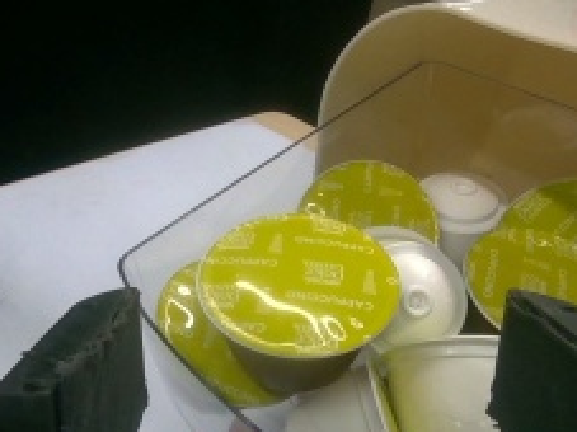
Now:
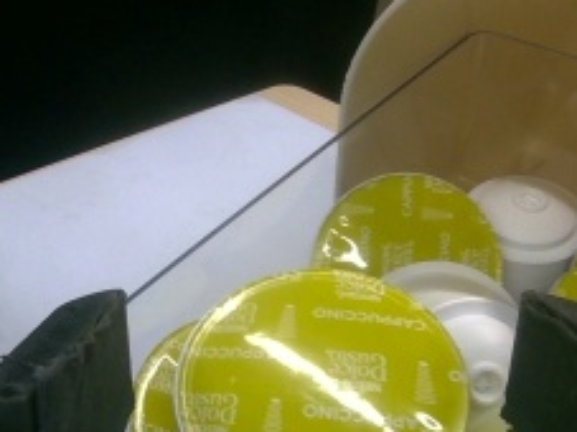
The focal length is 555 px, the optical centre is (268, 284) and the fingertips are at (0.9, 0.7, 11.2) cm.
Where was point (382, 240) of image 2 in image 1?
[349, 209]
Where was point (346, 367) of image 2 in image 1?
[316, 271]
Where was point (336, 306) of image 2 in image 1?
[311, 236]
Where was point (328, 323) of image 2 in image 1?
[305, 245]
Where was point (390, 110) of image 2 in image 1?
[357, 115]
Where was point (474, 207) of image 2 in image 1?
[419, 188]
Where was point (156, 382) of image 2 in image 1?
[176, 289]
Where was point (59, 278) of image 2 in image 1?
[67, 263]
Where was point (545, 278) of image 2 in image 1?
[470, 242]
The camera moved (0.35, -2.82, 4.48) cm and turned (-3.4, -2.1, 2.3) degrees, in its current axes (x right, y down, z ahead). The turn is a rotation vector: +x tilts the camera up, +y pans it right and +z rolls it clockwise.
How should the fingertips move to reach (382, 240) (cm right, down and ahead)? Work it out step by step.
Same point in image 1: (349, 209)
Lens distortion: small
Without the rotation = (349, 209) rotated by (3.4, 2.1, -2.3) degrees = (367, 171)
Shift in y = 171 - 240 = -69 px
Pixels from centre = 171 - 284 = -113 px
Depth = (focal length * move down - pixels from centre * move ahead) / shift = (555 * (-2.82) - (-113) * 4.48) / (-69) = (-1565.1 - (-506.24)) / (-69) = -1058.86 / (-69) = 15.3 cm
Right of the camera = (x - centre x) * depth / focal length = (382 - 268) * 15.3 / 555 = 3.1 cm
Down from the camera = (y - centre y) * depth / focal length = (240 - 284) * 15.3 / 555 = -1.2 cm
From the fingertips = (right, down, depth) - fingertips = (3.1, -1.2, 15.3) - (0.9, 0.7, 11.2) = (2.2, -1.9, 4.1) cm
Between the fingers? no
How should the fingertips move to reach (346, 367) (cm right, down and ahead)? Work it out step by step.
Same point in image 1: (316, 271)
Lens distortion: small
Without the rotation = (316, 271) rotated by (3.4, 2.1, -2.3) degrees = (336, 236)
Shift in y = 236 - 367 = -131 px
Pixels from centre = 236 - 284 = -48 px
Depth = (focal length * move down - pixels from centre * move ahead) / shift = (555 * (-2.82) - (-48) * 4.48) / (-131) = (-1565.1 - (-215.04)) / (-131) = -1350.06 / (-131) = 10.3 cm
Right of the camera = (x - centre x) * depth / focal length = (346 - 268) * 10.3 / 555 = 1.4 cm
Down from the camera = (y - centre y) * depth / focal length = (367 - 284) * 10.3 / 555 = 1.5 cm
From the fingertips = (right, down, depth) - fingertips = (1.4, 1.5, 10.3) - (0.9, 0.7, 11.2) = (0.5, 0.8, -0.9) cm
Between the fingers? yes
